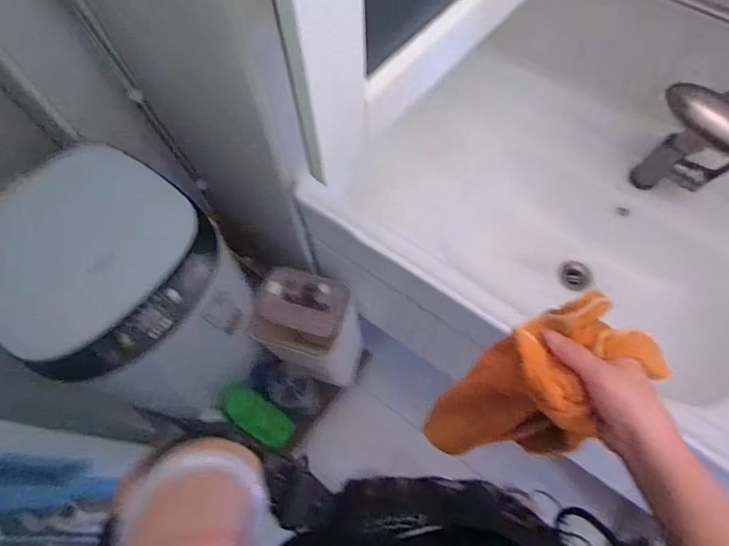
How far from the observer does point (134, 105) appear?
0.843 meters

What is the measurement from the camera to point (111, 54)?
748mm

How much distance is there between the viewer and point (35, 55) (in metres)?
0.721

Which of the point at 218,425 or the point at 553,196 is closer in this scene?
the point at 553,196

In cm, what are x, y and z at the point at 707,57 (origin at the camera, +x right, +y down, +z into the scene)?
(54.4, -34.2, 70.4)

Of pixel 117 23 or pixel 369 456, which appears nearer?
pixel 117 23

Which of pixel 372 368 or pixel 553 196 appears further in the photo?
pixel 372 368

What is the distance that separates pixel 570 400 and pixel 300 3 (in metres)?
0.360

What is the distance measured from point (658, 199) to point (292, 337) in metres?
0.797

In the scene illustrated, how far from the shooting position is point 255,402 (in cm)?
109.2

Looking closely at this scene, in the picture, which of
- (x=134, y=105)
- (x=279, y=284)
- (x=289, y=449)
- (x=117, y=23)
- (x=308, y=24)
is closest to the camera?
(x=308, y=24)

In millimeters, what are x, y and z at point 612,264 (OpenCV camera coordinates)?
(480, -16, 860)

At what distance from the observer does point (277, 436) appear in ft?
3.759

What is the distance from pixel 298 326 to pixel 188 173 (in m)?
0.423

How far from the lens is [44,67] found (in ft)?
2.426

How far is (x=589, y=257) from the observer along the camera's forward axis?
876 millimetres

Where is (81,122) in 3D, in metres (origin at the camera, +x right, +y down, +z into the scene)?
(-0.537, -0.286, 0.843)

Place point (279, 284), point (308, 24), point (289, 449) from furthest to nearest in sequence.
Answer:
point (289, 449)
point (279, 284)
point (308, 24)

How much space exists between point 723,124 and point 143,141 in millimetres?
961

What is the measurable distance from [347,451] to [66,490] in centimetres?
77.0

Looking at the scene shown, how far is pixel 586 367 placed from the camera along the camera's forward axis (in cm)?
37.7

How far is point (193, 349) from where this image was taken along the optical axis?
0.860 metres

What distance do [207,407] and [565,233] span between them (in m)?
0.860
